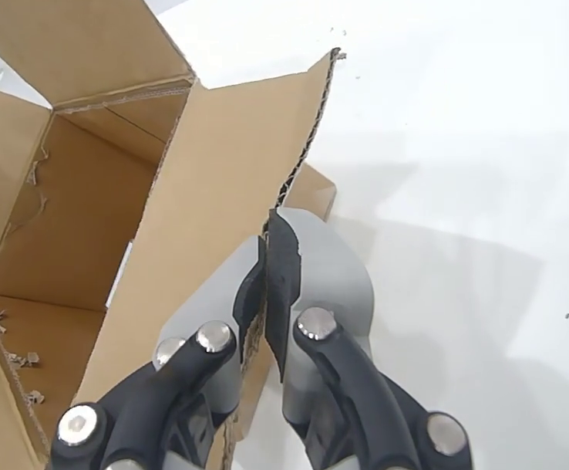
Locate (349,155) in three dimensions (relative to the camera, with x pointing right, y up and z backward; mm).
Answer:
(54, 70, -327)

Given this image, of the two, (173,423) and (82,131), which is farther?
(82,131)

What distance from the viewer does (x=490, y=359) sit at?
21.9 cm

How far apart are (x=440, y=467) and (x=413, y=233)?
22.1cm

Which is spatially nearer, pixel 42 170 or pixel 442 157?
pixel 442 157

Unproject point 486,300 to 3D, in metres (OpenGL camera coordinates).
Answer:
(0.124, -0.040, -0.230)

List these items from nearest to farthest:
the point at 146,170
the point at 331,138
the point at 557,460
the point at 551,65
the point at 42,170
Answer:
1. the point at 557,460
2. the point at 551,65
3. the point at 331,138
4. the point at 42,170
5. the point at 146,170

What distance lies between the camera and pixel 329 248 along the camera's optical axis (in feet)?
0.34

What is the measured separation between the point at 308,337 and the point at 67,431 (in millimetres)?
50

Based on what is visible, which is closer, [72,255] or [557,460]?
[557,460]

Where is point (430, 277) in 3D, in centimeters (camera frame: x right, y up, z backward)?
(9.8, -2.9, -25.5)

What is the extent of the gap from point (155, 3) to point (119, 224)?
8.620 feet

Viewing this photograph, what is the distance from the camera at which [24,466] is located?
0.21 m

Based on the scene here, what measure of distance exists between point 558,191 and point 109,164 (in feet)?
1.52

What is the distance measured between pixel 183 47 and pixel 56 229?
1.182 ft

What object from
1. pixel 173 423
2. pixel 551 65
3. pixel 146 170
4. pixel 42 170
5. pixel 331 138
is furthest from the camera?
pixel 146 170

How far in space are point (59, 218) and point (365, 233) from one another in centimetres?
37.0

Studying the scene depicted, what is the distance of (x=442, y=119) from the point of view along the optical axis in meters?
0.28

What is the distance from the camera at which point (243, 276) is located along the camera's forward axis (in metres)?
0.11

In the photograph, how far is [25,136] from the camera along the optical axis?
0.40 meters

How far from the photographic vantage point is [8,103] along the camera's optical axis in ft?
1.32

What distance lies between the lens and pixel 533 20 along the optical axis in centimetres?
25.8

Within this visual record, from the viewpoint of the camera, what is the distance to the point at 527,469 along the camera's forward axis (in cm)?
19.2
